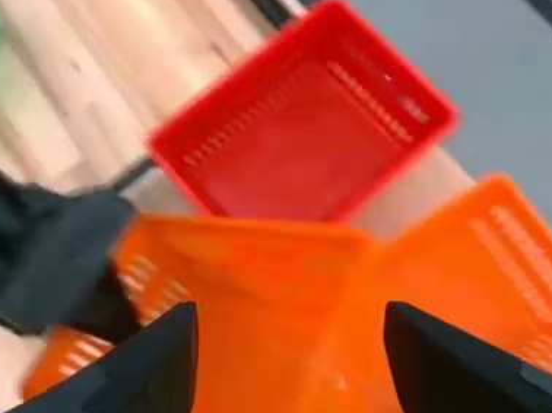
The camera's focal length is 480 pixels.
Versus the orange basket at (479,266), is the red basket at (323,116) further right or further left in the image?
left
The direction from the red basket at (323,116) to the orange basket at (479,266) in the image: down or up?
down
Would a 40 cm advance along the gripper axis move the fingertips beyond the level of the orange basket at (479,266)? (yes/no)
Yes.
